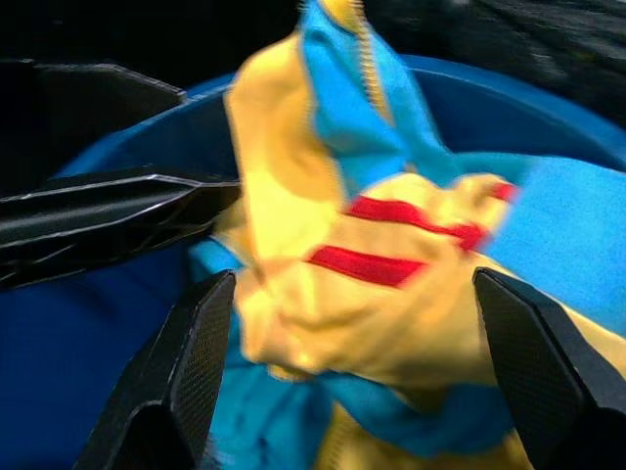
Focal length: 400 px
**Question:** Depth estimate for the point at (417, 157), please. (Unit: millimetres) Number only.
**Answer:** 191

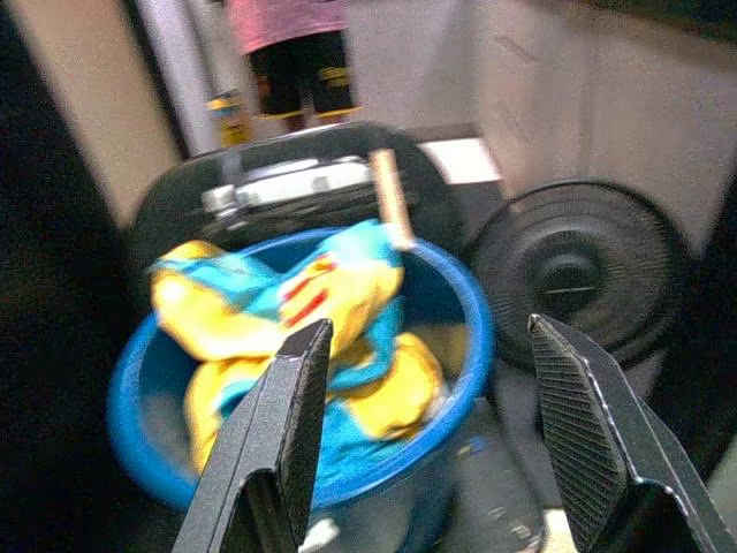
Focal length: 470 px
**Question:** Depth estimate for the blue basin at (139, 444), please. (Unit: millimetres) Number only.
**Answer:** 330

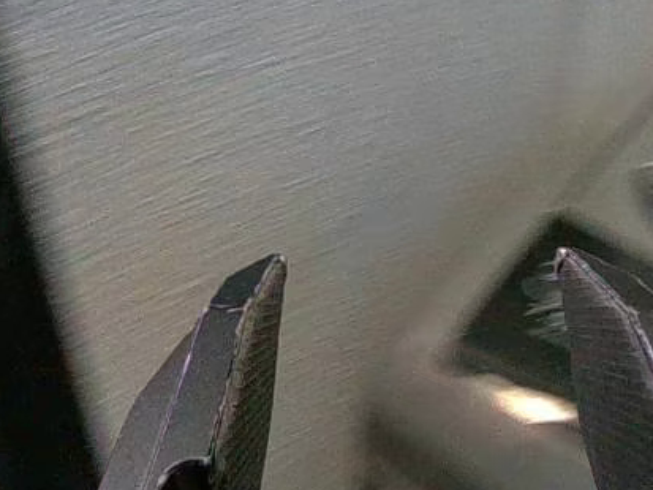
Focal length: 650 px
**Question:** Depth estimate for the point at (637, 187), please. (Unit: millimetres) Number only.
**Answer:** 334

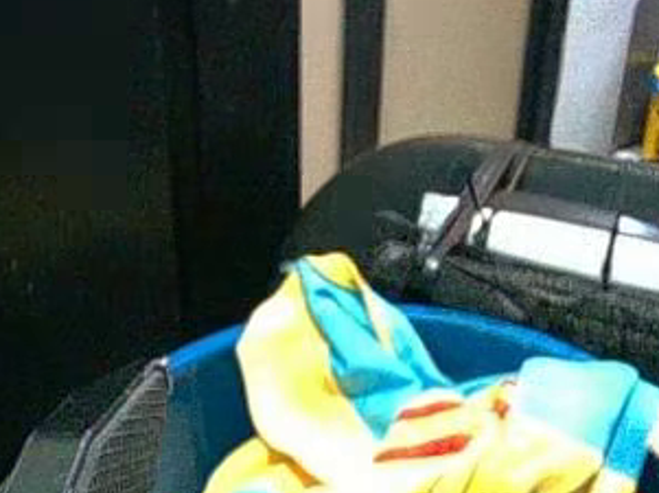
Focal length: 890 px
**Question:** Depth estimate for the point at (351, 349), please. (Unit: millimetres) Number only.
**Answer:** 500

